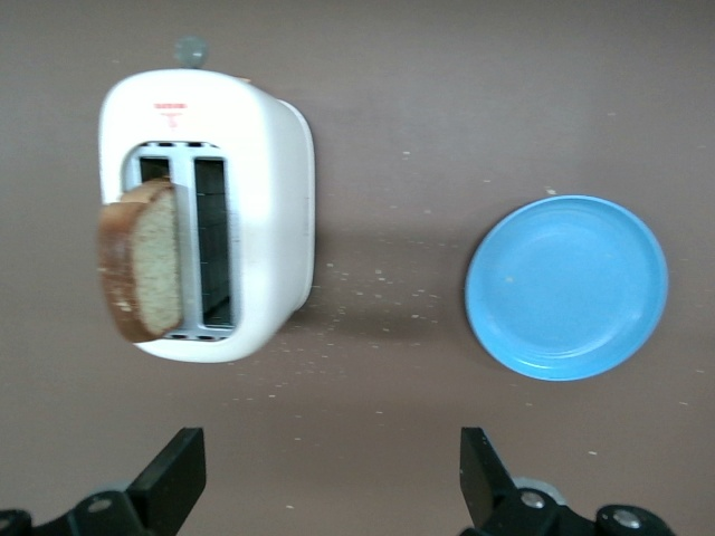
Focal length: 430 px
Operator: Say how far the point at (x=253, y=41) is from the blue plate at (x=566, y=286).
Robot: 41.5 cm
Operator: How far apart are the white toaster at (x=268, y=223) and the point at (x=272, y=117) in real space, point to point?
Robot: 8.0 cm
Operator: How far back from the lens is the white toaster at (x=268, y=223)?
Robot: 32.0 cm
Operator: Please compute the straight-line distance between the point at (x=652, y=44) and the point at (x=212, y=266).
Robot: 45.6 cm
